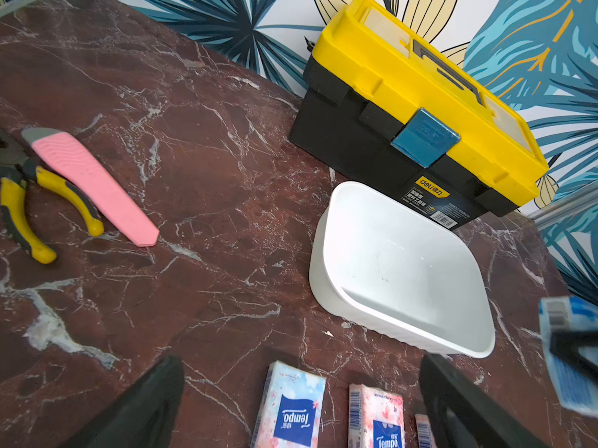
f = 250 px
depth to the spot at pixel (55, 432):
0.17 metres
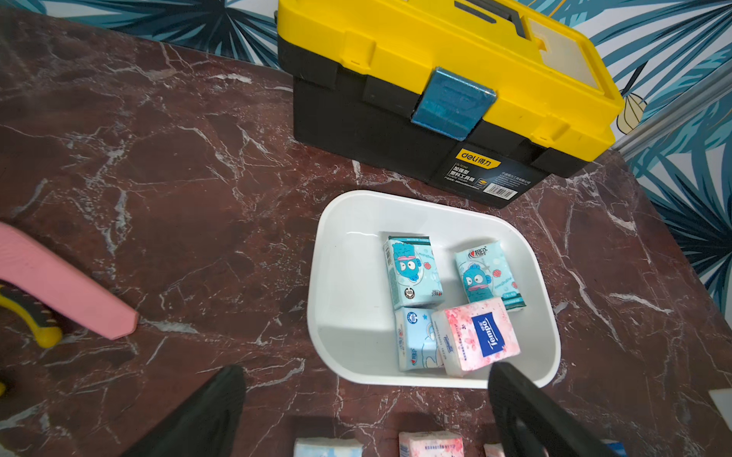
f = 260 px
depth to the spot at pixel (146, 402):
0.20 metres
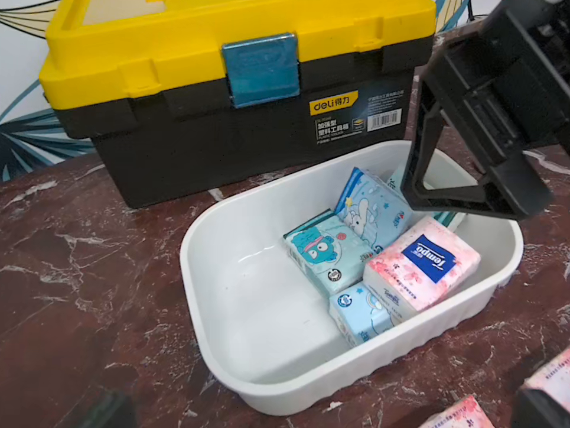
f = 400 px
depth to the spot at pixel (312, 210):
0.38 metres
